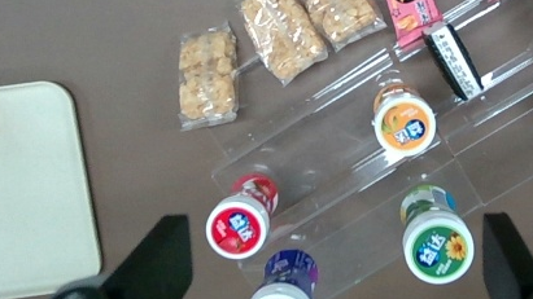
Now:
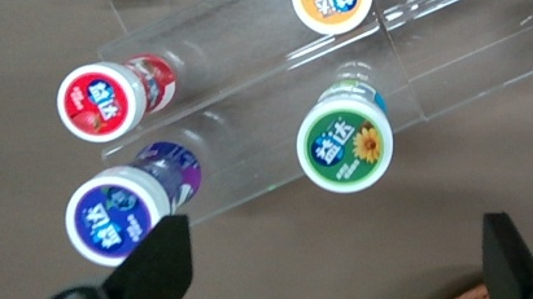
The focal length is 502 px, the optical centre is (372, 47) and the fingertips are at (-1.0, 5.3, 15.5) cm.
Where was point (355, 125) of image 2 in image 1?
[445, 235]
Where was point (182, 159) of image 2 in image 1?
[305, 263]
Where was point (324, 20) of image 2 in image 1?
[402, 147]
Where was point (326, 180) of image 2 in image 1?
[429, 276]
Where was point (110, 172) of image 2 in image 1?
[269, 290]
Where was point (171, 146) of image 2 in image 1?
[295, 253]
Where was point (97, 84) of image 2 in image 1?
[235, 216]
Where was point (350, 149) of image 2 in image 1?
[444, 252]
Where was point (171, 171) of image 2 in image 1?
[302, 275]
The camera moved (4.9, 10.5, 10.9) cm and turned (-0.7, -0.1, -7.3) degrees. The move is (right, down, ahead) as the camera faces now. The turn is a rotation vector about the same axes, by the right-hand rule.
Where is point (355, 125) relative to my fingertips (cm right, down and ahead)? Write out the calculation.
Match in image 1: (445, 235)
Lens distortion: small
Without the rotation = (445, 235) rotated by (0.7, 0.1, 7.3) degrees = (422, 236)
Shift in y = 236 - 125 = 111 px
Pixels from centre = 236 - 47 = 189 px
Depth = (focal length × move down - pixels from centre × move ahead) / shift = (502 × 10.5 - 189 × 10.9) / 111 = (5271 - 2060.1) / 111 = 3210.9 / 111 = 28.9 cm
Right of the camera = (x - centre x) × depth / focal length = (355 - 372) × 28.9 / 502 = -1.0 cm
Down from the camera = (y - centre y) × depth / focal length = (125 - 47) × 28.9 / 502 = 4.5 cm
From the fingertips = (right, down, depth) - fingertips = (-1.0, 4.5, 28.9) - (-1.0, 5.3, 15.5) = (0.0, -0.8, 13.4) cm
Between the fingers? no
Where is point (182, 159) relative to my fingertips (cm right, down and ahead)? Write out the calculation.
Match in image 1: (305, 263)
Lens distortion: small
Without the rotation = (305, 263) rotated by (0.7, 0.1, 7.3) degrees = (280, 246)
Shift in x = 280 - 182 = 98 px
Pixels from centre = 280 - 372 = -92 px
Depth = (focal length × move right - pixels from centre × move ahead) / shift = (502 × 4.9 - (-92) × 10.9) / 98 = (2459.8 - (-1002.8)) / 98 = 3462.6 / 98 = 35.3 cm
Right of the camera ≈ -13.5 cm
Down from the camera ≈ 8.0 cm
From the fingertips = (right, down, depth) - fingertips = (-13.5, 8.0, 35.3) - (-1.0, 5.3, 15.5) = (-12.5, 2.7, 19.8) cm
Between the fingers? no
